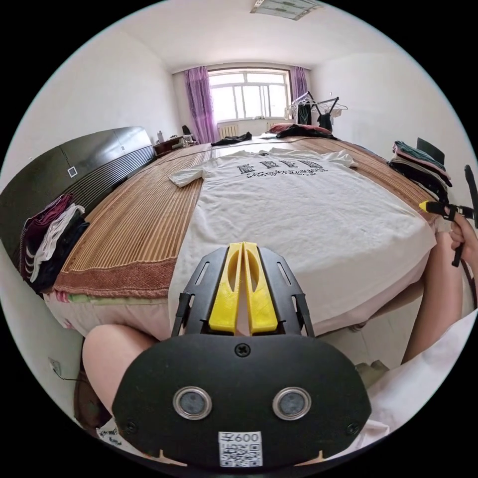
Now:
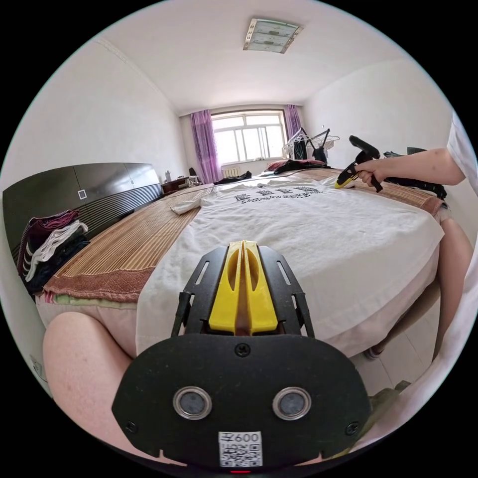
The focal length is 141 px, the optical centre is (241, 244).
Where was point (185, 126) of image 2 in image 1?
[179, 82]
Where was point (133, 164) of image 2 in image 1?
[122, 129]
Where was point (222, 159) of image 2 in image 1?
[218, 116]
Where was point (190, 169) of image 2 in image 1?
[184, 126]
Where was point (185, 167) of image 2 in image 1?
[178, 124]
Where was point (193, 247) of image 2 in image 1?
[208, 235]
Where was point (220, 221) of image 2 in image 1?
[229, 200]
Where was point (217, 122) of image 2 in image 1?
[215, 78]
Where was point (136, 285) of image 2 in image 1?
[162, 279]
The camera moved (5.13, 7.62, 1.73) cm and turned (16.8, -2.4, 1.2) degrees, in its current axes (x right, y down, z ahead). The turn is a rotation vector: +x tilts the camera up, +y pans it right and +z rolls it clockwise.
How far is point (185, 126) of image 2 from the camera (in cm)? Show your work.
Same point in image 1: (179, 82)
Lens distortion: too large to triangulate
Depth ≈ 429.2 cm
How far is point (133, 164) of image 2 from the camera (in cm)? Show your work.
Same point in image 1: (122, 129)
Lens distortion: too large to triangulate
Depth ≈ 205.5 cm
